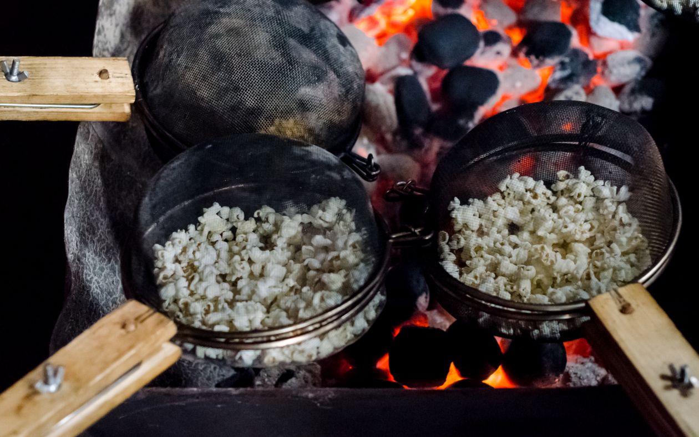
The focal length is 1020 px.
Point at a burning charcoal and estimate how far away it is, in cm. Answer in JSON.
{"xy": [447, 41], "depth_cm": 95.8}
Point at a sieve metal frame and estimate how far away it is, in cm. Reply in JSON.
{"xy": [524, 312], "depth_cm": 73.3}
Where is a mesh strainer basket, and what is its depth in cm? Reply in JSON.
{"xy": [252, 190], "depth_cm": 82.2}
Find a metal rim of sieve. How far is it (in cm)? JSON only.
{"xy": [284, 331], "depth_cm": 70.9}
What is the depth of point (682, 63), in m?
0.98
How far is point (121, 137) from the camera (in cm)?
92.0
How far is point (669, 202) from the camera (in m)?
0.81
